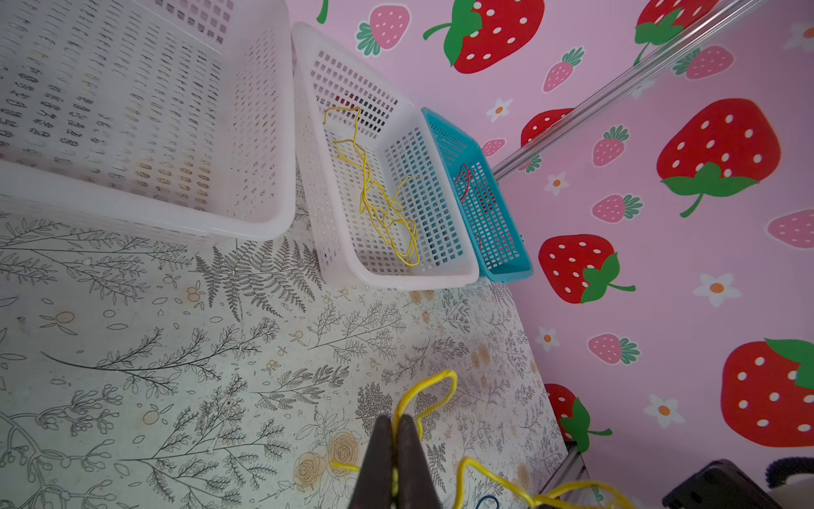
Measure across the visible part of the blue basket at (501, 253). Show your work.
True size ~ 35.9 cm
Opposite edges: (455, 126), (510, 282)
Size in the image = sqrt((510 - 455)**2 + (282 - 126)**2) = 165 px
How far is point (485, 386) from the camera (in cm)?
53.2
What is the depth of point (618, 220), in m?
0.685
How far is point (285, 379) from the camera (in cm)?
29.2
